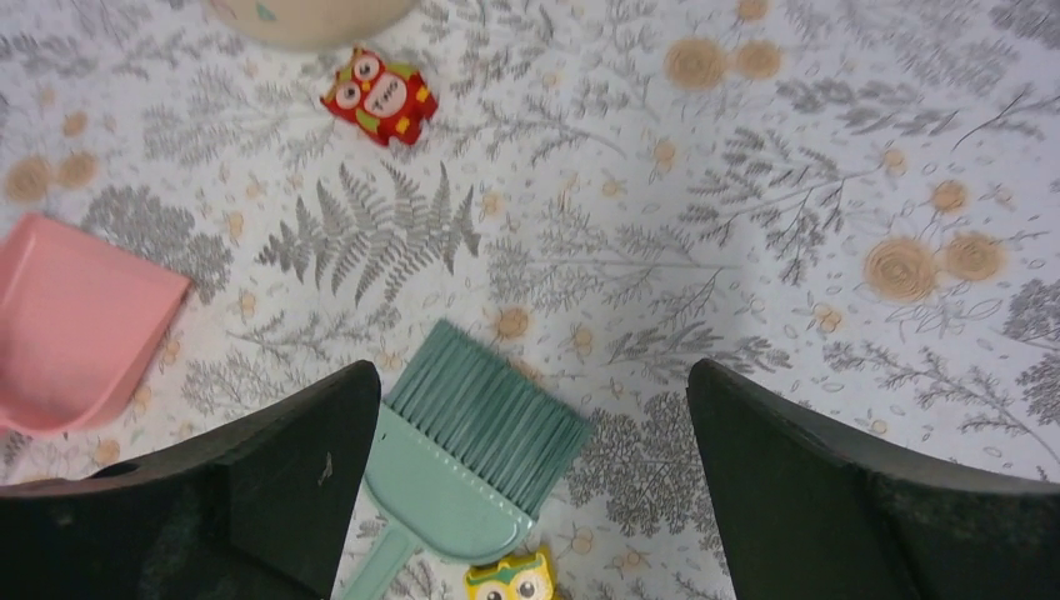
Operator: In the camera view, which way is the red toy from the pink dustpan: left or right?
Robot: Right
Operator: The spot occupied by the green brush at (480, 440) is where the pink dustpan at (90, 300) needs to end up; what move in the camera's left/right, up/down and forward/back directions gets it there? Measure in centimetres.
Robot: Right by 28 centimetres, down by 9 centimetres and back by 5 centimetres
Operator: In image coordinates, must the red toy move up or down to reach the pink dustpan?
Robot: Down
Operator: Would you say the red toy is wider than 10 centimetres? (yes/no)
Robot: No
